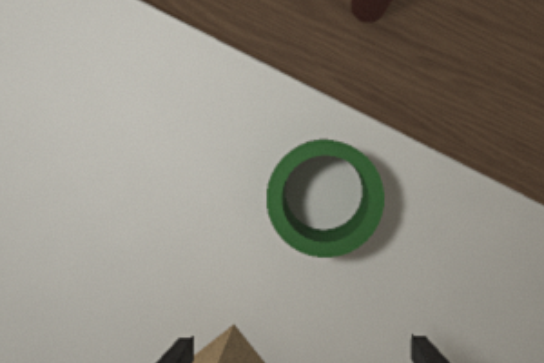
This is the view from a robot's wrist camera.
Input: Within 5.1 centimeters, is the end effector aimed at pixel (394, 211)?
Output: no
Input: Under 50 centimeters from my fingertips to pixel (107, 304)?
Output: yes
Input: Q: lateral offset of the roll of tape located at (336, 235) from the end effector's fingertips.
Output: right: 3.0 centimeters
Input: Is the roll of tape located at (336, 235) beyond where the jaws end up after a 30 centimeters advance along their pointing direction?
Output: no
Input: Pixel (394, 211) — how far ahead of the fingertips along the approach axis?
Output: 25.2 centimeters
